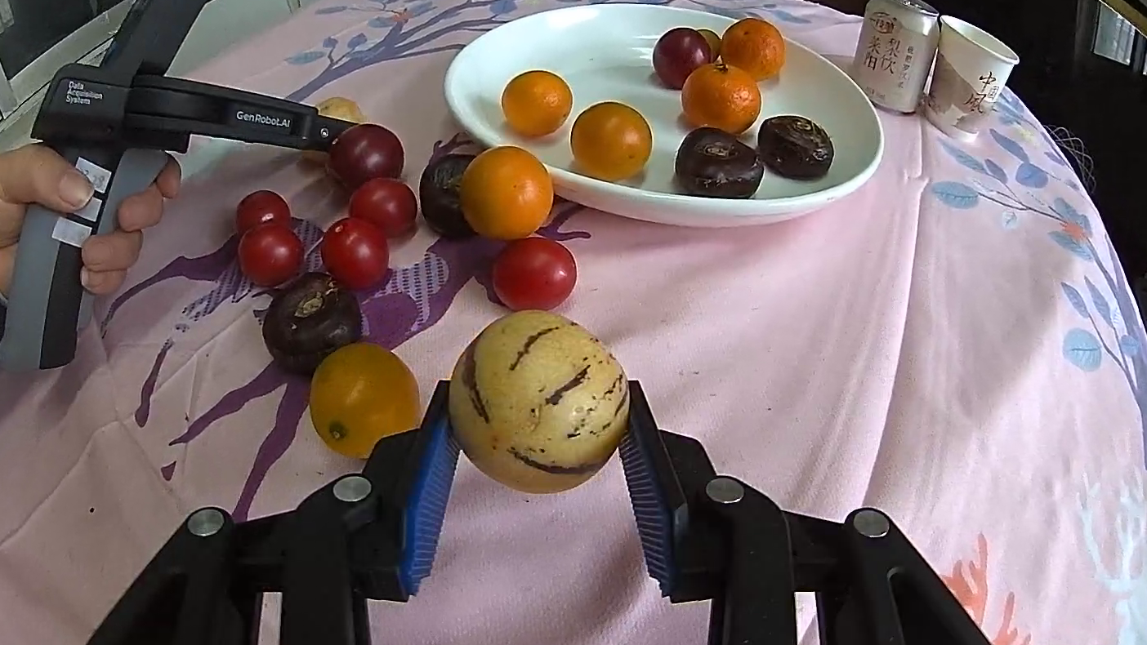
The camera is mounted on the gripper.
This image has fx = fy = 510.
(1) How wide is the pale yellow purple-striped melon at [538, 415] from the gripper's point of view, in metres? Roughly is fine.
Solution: 0.04 m, roughly.
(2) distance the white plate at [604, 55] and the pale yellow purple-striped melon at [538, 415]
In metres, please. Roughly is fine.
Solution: My estimate is 0.31 m.
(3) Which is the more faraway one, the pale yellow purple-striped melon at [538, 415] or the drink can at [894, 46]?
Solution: The drink can is further.
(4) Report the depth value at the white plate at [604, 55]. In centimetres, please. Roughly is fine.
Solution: Roughly 34 cm from the viewpoint.
